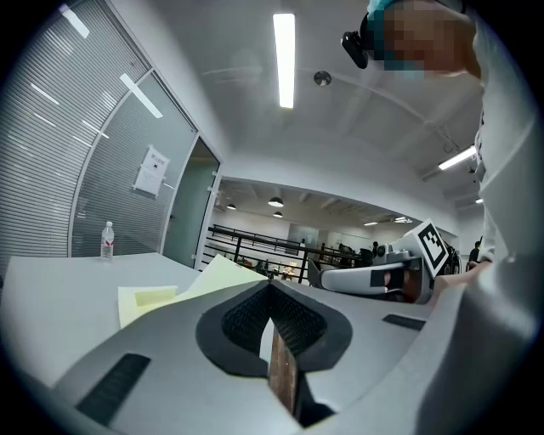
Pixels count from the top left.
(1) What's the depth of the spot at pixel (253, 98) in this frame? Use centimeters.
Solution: 193.6 centimeters.
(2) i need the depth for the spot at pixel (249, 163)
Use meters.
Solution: 2.583 meters.
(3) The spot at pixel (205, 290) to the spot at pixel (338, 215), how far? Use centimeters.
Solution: 551.0 centimeters.
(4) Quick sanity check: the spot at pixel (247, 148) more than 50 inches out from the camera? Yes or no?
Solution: Yes.
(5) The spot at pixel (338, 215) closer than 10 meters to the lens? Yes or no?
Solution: Yes.
